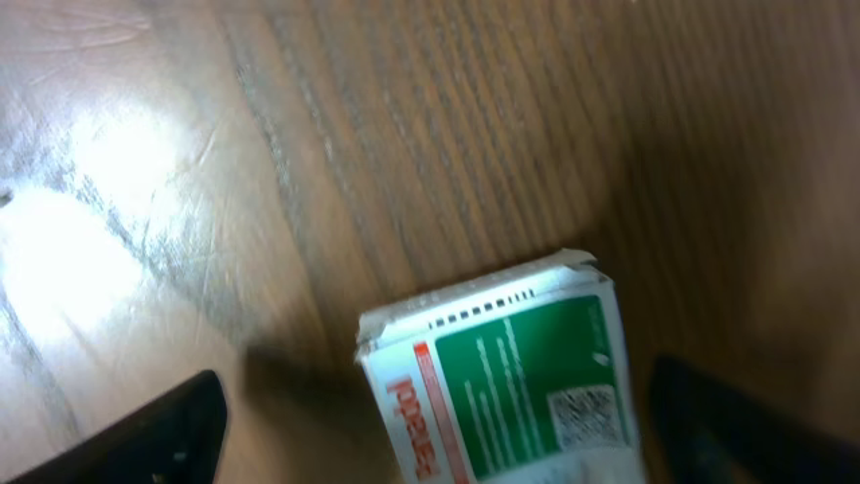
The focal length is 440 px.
[request] In this wrist-cam shot, is the QR code at <583, 408> right of the fingers? (yes/no)
[reply] Yes
[request] Camera view: the box at <491, 356> left or right of the gripper?
[reply] Right
